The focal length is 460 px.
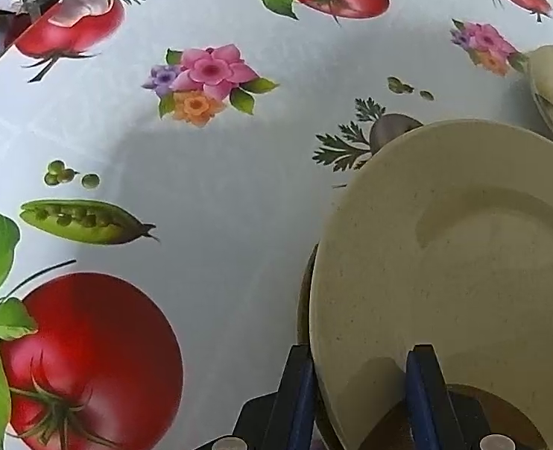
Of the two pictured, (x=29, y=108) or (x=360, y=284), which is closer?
(x=360, y=284)

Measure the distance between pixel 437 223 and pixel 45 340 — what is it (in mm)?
140

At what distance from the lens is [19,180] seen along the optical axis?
6.62 inches

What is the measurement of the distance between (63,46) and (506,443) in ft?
0.80

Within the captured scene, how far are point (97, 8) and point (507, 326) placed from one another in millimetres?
254

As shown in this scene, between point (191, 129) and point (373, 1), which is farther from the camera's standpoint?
point (373, 1)

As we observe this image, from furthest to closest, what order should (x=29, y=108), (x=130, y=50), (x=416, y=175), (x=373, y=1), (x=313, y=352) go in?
(x=373, y=1)
(x=130, y=50)
(x=29, y=108)
(x=416, y=175)
(x=313, y=352)

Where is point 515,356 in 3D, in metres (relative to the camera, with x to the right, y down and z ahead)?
(0.079, 0.044, 0.134)

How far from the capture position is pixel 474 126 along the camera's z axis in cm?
15.0

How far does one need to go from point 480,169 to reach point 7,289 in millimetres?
177

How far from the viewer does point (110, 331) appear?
0.477 feet

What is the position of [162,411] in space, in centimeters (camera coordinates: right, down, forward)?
(-3.8, 5.8, 13.4)

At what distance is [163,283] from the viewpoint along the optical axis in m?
0.16

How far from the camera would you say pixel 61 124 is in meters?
0.18

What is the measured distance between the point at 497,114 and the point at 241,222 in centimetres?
15.5

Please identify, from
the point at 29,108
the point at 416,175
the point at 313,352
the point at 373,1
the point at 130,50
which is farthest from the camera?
the point at 373,1

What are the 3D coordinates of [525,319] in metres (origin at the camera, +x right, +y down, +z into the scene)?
(0.086, 0.033, 0.141)

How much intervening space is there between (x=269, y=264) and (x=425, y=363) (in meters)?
0.08

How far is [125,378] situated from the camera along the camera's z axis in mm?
138

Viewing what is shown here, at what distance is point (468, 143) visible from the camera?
0.15 meters

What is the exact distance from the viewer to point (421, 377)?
9.7cm

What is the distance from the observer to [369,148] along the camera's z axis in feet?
0.65

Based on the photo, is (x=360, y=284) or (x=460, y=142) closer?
(x=360, y=284)
